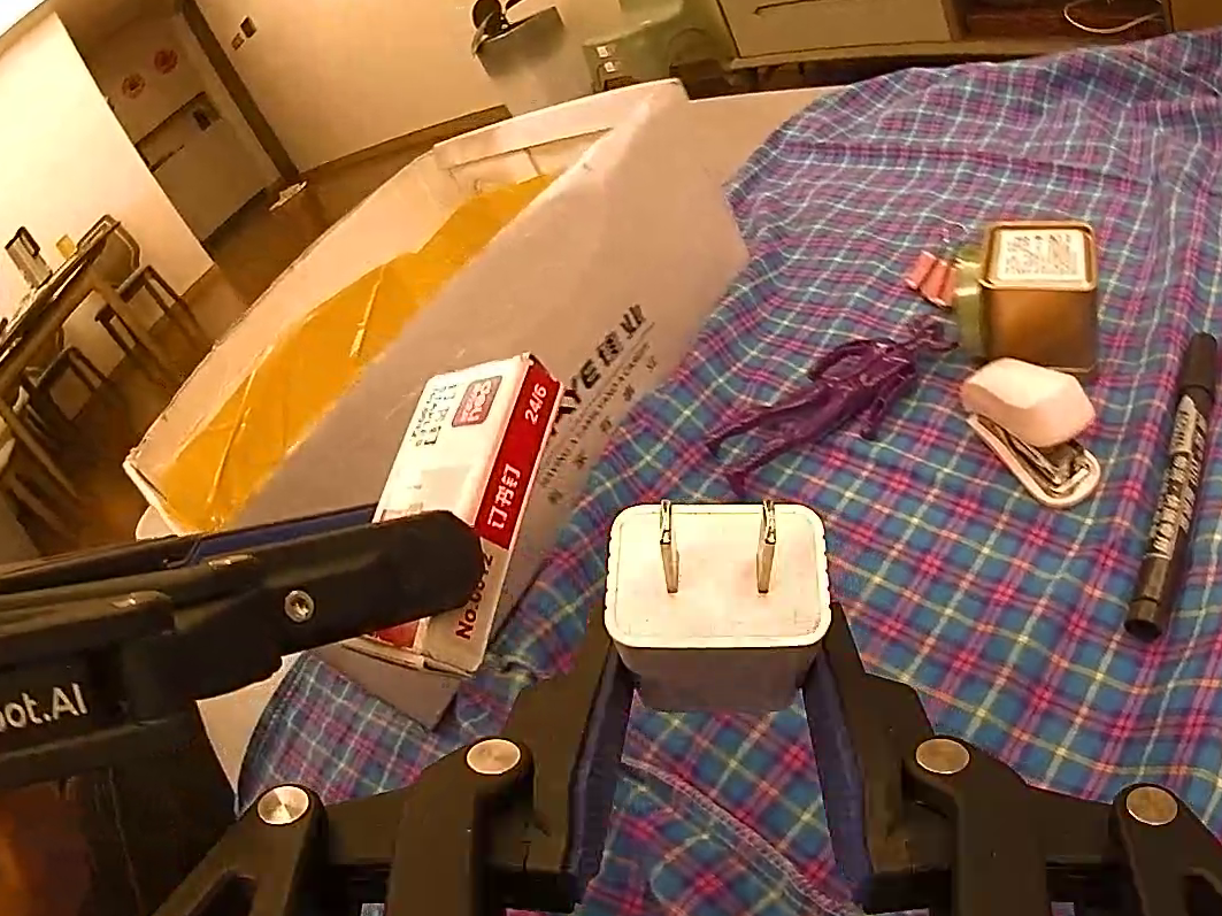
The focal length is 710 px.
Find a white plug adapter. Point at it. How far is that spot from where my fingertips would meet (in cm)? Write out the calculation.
Where the fingertips would meet: pixel (721, 633), depth ≈ 12.9 cm
White plug adapter: pixel (715, 602), depth ≈ 9.4 cm
Ahead = object depth − fingertip depth = 9.4 − 12.9 = -3.5 cm
Right of the fingertips ≈ -0.1 cm
Down from the fingertips ≈ -1.4 cm
Total distance = √(ahead² + right² + down²) = √((-3.5)² + (-0.1)² + (-1.4)²) = 3.8 cm
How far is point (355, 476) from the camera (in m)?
0.21
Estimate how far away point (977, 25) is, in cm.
129.9
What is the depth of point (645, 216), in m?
0.32
